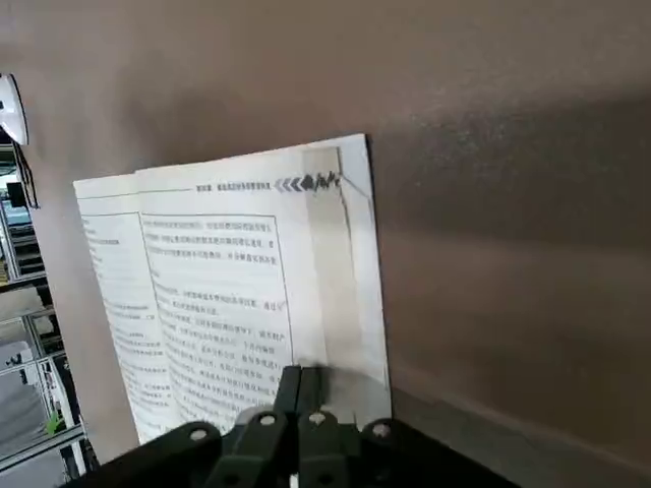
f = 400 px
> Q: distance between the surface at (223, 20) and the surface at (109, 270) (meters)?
Around 0.183 m
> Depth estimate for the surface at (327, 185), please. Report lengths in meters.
Around 0.134 m
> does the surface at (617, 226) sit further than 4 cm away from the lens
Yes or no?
Yes
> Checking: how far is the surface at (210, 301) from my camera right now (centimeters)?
Around 19.4 cm
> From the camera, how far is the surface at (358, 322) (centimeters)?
Around 13.7 cm
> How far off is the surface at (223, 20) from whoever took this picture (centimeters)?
Around 16.7 cm
